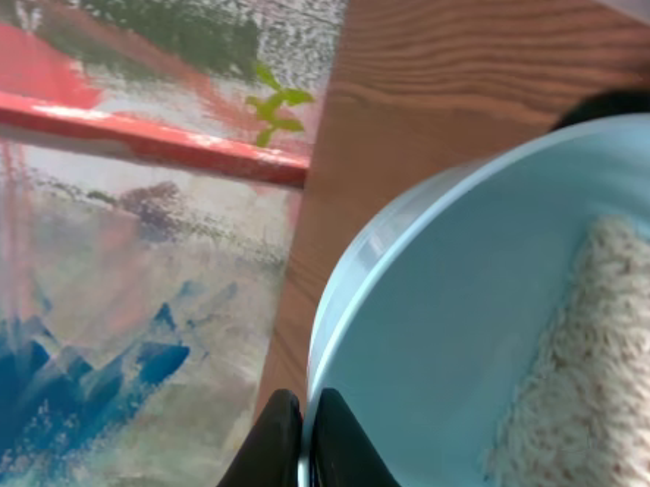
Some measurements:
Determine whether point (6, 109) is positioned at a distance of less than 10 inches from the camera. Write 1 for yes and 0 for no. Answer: 0
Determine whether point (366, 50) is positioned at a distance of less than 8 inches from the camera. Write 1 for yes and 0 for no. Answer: 0
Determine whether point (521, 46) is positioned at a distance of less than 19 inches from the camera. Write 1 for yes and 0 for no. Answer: 1
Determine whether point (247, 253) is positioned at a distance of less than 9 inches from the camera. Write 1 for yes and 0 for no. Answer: 0
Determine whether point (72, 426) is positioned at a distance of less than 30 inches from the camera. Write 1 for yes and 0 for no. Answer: 1
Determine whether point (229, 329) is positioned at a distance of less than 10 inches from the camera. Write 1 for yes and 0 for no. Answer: 0
